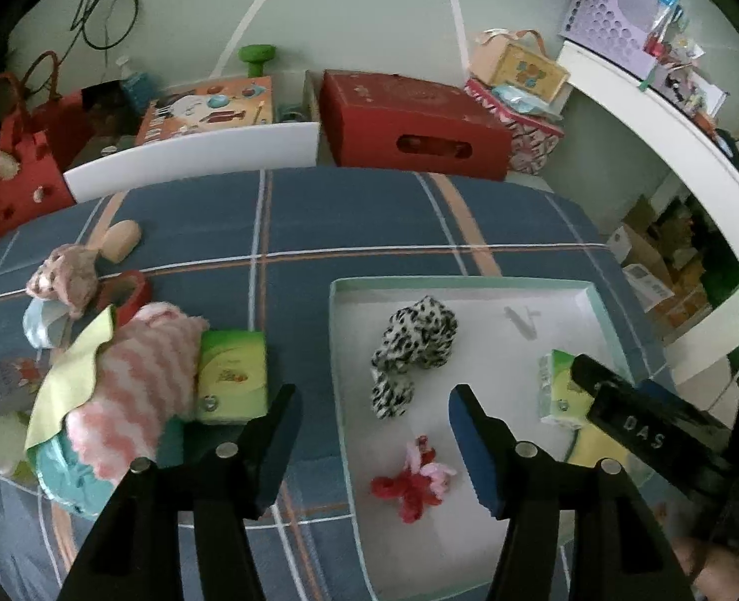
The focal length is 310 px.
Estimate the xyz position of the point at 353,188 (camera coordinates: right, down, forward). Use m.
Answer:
(-0.018, -0.132, 0.345)

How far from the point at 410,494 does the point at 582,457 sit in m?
0.157

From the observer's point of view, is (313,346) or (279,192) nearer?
(313,346)

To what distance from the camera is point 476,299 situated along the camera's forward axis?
274 millimetres

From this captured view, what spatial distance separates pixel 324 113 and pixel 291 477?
0.593m

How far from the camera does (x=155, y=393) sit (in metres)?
0.116

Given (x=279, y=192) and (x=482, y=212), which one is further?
(x=482, y=212)

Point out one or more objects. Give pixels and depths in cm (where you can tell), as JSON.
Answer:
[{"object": "tray", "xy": [337, 369]}, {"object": "tissue pack", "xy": [232, 376], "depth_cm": 18.1}]

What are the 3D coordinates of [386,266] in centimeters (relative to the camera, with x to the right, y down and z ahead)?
(1.5, -3.2, 28.4)

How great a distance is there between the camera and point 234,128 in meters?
0.327

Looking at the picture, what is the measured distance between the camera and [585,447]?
0.629 feet

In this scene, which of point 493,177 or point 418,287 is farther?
point 493,177

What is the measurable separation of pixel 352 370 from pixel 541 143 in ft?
2.230

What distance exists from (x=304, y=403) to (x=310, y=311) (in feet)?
0.247

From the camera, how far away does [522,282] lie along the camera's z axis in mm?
264

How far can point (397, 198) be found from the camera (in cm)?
34.8

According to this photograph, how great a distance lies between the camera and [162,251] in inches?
9.85

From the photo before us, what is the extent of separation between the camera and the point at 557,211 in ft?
1.371
